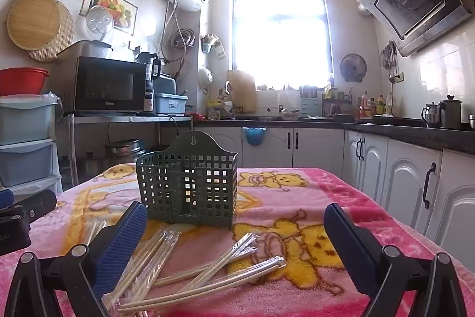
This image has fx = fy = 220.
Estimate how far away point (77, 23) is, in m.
0.948
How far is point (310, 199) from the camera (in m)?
0.471
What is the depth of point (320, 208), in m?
0.386
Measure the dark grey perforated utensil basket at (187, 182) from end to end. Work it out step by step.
Actual size ≈ 17.3 cm
Endpoints: (182, 223), (190, 131)
Size in pixels = √((190 - 182)² + (223 - 131)²) = 92 px
